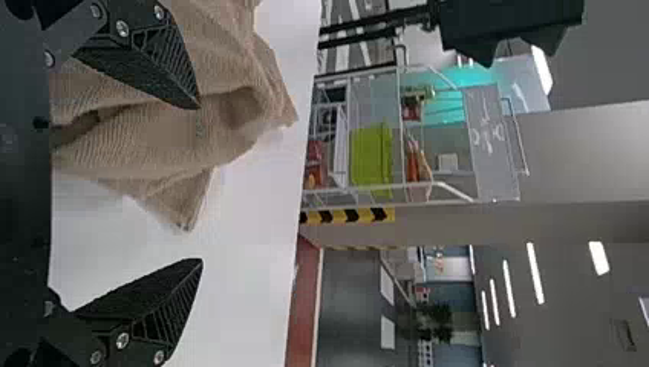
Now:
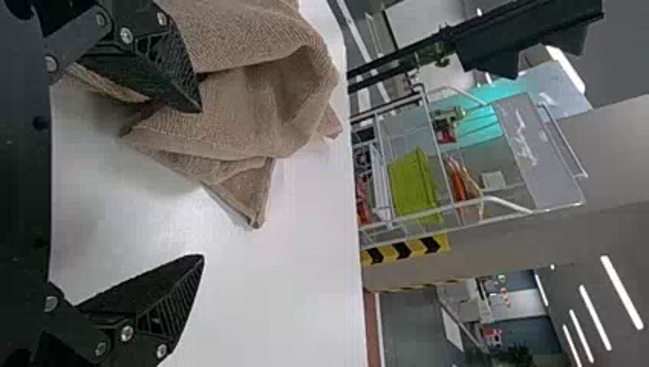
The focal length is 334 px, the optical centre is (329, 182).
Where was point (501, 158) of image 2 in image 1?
[457, 145]
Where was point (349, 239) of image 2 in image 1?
[290, 223]
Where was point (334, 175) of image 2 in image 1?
[283, 163]
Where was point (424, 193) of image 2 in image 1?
[380, 167]
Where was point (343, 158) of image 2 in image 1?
[297, 145]
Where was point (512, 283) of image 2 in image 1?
[448, 251]
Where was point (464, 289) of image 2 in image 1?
[404, 253]
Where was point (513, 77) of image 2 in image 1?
[488, 65]
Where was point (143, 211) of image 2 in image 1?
[59, 235]
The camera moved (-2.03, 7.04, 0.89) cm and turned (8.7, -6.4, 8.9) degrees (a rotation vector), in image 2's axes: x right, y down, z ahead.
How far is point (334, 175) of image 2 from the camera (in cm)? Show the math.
Same point in image 1: (283, 163)
Lens distortion: small
Corrected for the turn = (283, 163) rotated by (-8.7, 6.4, -8.9) degrees = (322, 218)
Disparity in y = 218 - 175 = 43 px
Pixels from centre = 218 - 182 = 36 px
Depth = (focal length * move down - pixels from centre * move ahead) / disparity = (334 * 7.04 - 36 * 0.89) / 43 = (2351.36 - 32.04) / 43 = 2319.32 / 43 = 53.9 cm
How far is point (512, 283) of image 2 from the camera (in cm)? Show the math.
Same point in image 1: (448, 251)
Lens distortion: small
Corrected for the turn = (448, 251) rotated by (-8.7, 6.4, -8.9) degrees = (512, 286)
Disparity in y = 286 - 283 = 3 px, too small to triangulate
Depth by eye ~ 1125.1 cm
